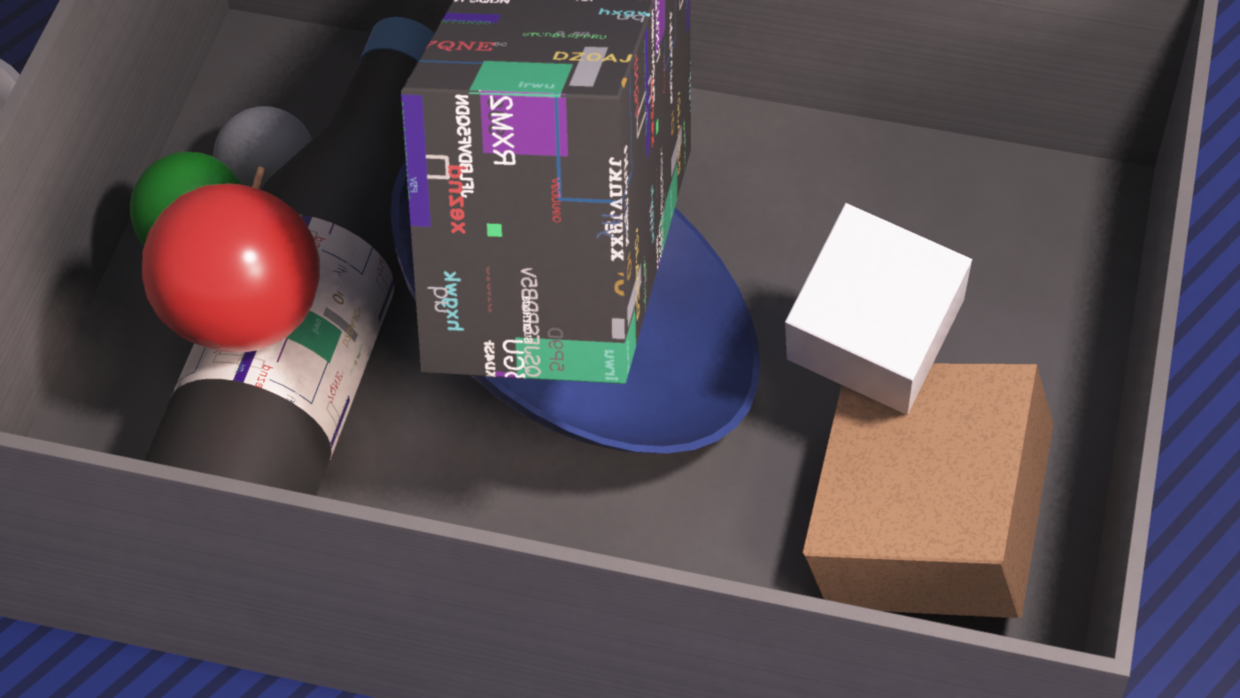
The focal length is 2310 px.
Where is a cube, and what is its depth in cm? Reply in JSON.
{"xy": [876, 308], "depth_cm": 76.6}
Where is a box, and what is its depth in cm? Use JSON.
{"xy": [544, 182], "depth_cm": 68.4}
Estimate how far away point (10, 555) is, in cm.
77.2
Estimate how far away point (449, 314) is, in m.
0.711
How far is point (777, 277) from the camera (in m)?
0.891
